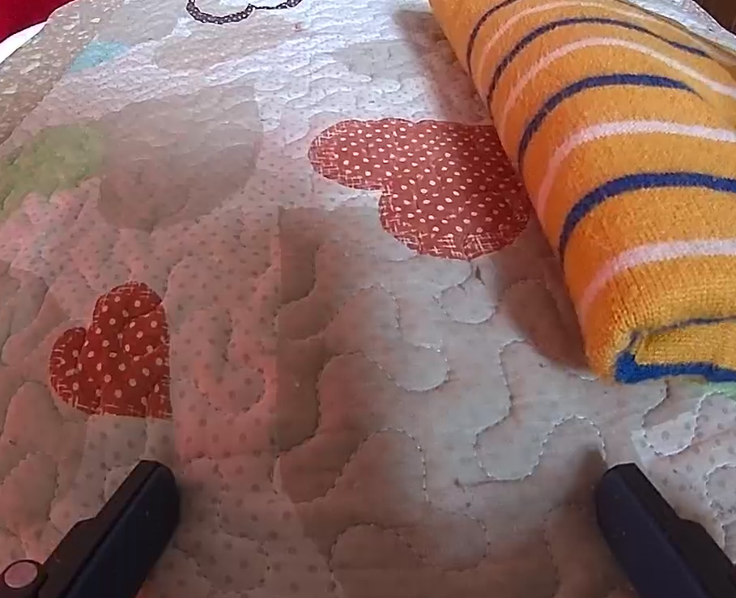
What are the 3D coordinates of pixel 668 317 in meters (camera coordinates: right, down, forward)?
(0.064, 0.003, 0.092)

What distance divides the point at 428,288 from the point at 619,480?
0.07 metres

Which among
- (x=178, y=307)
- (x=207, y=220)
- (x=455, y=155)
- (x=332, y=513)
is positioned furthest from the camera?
(x=455, y=155)

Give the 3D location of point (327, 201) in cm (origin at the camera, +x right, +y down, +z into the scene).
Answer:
(-1.4, -3.4, 17.0)

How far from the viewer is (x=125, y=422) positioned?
11.2 centimetres

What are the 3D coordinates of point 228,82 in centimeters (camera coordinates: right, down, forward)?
(-7.8, -12.0, 24.9)

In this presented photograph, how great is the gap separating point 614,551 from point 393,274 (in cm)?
9.6

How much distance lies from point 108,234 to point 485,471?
0.15 meters

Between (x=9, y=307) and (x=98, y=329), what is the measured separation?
44 millimetres

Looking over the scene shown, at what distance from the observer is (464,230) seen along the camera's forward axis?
160 mm

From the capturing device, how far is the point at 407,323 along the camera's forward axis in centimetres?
13.3

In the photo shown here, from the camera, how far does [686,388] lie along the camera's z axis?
0.381 ft

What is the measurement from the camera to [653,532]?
7.3 cm

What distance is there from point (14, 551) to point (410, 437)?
0.10 meters

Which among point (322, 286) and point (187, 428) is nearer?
point (187, 428)

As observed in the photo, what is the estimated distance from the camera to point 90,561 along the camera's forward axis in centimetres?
6.8

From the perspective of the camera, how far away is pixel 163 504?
0.303 feet

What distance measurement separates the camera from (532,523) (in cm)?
9.5

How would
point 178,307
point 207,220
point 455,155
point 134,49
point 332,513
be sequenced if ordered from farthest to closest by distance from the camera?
point 134,49 > point 455,155 > point 207,220 > point 178,307 > point 332,513

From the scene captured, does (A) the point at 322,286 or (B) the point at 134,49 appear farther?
(B) the point at 134,49

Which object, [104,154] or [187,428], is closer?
[187,428]

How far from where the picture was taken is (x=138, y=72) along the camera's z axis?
0.896 ft

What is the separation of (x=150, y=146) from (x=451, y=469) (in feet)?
0.61
